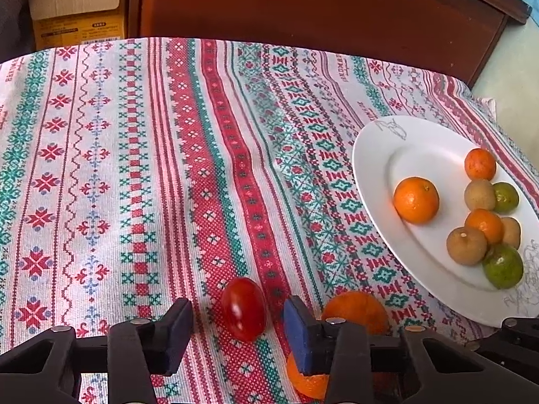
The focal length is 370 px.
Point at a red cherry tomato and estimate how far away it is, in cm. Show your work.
Pixel: (242, 300)
Edge pixels: (243, 277), (243, 340)
Size in pixels = 340 - 277 = 63 px
Actual size ≈ 3.0 cm
Depth = focal length · actual size / size in pixels = 370 · 3.0 / 63 = 17.6 cm
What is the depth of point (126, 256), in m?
0.17
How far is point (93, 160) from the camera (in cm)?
21.8
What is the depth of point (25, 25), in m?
0.37
